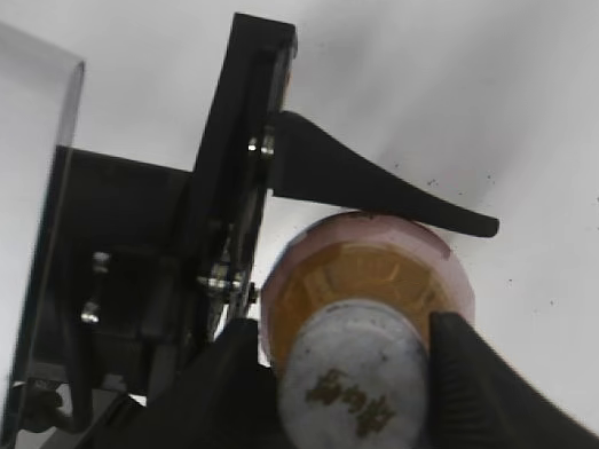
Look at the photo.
What is the separation between the fingertips and the cap near [351, 400]?
Answer: 18 millimeters
